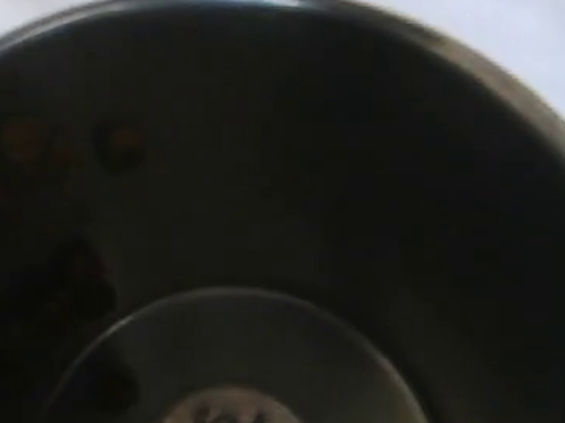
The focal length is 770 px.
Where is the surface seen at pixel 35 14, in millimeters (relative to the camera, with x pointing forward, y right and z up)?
(572, -191, 151)

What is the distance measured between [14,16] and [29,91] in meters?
0.515

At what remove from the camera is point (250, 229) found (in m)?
0.134

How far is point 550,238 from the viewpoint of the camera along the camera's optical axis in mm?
96

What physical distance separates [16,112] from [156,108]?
0.022m

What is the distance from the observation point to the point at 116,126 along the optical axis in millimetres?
115

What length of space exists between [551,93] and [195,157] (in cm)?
54.5

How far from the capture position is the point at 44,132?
0.108 m

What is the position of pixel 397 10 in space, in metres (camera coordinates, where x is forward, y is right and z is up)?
(0.602, 0.090, 0.157)

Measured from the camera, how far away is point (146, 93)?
0.372ft

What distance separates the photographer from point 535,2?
0.610 m

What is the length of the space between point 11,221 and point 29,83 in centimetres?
2.0

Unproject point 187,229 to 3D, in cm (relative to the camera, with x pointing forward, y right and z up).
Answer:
(13.1, -1.6, -0.3)

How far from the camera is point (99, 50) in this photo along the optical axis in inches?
4.15

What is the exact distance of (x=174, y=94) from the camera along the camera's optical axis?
11.5 centimetres

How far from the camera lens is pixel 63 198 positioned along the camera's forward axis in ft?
0.373
